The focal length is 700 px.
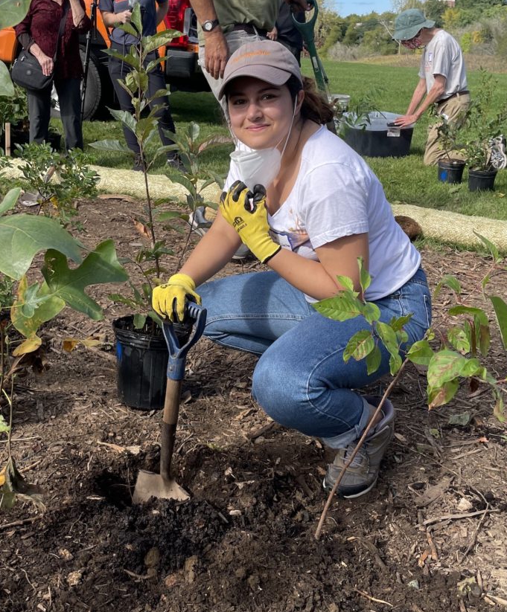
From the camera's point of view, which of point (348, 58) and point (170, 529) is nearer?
point (170, 529)

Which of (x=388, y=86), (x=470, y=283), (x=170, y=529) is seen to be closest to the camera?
(x=170, y=529)

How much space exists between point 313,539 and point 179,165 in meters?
3.52

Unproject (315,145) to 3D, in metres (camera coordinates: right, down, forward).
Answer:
(0.19, -0.48, 2.08)

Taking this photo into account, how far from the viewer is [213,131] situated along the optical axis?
784cm

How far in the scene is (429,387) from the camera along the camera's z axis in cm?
135

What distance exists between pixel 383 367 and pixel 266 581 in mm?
755

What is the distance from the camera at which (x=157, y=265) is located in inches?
97.4

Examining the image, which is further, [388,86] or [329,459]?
[388,86]

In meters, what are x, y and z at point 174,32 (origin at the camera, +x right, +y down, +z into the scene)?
(-0.24, -0.84, 2.12)

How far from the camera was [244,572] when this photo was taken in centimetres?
178

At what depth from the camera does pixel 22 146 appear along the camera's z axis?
329 centimetres

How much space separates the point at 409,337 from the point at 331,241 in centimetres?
46

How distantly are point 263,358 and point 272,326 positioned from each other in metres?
0.36

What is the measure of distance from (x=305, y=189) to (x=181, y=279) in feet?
1.55

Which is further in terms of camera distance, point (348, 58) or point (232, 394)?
point (348, 58)

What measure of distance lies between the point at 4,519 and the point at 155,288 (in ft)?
2.53

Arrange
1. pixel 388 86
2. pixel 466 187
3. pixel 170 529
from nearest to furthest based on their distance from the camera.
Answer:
pixel 170 529 < pixel 466 187 < pixel 388 86

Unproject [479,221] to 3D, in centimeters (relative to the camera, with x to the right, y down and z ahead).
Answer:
(148, -56, 457)

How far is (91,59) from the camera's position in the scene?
23.9ft

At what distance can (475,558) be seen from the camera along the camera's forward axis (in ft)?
6.38

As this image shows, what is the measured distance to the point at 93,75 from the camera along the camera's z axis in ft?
24.5

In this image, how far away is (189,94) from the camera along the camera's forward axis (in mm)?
11772
